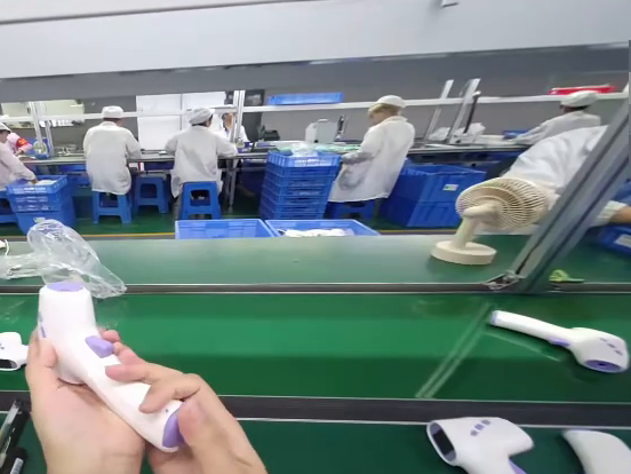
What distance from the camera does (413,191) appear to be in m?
4.388

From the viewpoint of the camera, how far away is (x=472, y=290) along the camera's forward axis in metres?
0.944

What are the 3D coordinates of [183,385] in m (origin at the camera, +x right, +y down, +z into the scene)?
(-0.065, 0.108, 0.181)

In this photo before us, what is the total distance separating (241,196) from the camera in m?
4.825

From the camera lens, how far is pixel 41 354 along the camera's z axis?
179mm

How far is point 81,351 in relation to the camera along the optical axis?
0.188m

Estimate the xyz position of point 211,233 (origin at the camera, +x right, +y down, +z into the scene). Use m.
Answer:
(-0.493, -0.037, 1.857)

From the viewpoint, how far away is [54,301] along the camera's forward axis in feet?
0.627

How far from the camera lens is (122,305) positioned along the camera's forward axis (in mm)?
639

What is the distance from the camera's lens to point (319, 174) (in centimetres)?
360.3

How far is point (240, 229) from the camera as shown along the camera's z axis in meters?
1.876
